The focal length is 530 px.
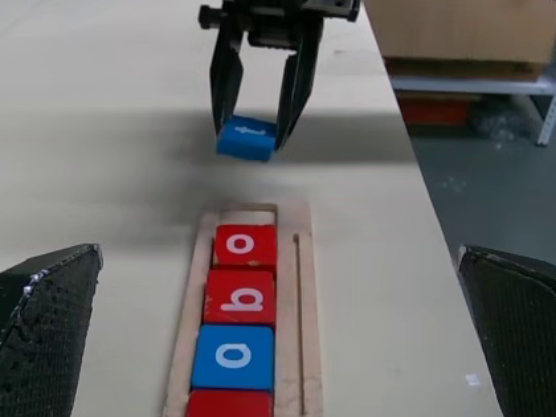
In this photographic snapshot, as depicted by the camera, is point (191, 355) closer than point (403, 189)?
Yes

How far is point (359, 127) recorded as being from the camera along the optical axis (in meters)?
0.387

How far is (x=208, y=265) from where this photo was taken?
0.258 metres

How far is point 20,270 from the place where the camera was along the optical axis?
7.6cm

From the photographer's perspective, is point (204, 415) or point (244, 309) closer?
point (204, 415)

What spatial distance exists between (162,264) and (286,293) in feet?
0.217

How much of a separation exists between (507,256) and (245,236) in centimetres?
18.2

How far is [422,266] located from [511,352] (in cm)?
18.6

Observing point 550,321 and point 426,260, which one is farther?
point 426,260

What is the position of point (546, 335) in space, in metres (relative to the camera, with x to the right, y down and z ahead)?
(0.039, 0.019, 0.079)

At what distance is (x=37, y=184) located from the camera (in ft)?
1.024

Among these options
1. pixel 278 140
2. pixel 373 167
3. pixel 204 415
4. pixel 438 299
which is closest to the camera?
pixel 204 415

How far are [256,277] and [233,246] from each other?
0.023 metres

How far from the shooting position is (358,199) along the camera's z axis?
0.315 m

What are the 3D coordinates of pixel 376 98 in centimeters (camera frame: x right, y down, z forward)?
(7.8, -8.8, 42.8)

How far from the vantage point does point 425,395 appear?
210 mm

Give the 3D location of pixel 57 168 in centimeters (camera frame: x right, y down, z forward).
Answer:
(-14.3, -2.6, 32.8)

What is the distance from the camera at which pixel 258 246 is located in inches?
10.28

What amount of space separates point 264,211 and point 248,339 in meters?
0.099

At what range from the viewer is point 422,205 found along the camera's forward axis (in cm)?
31.3

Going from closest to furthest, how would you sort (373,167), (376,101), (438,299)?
(438,299), (373,167), (376,101)

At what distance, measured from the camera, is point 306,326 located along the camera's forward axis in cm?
23.0

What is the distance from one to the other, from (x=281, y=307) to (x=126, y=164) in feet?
0.515
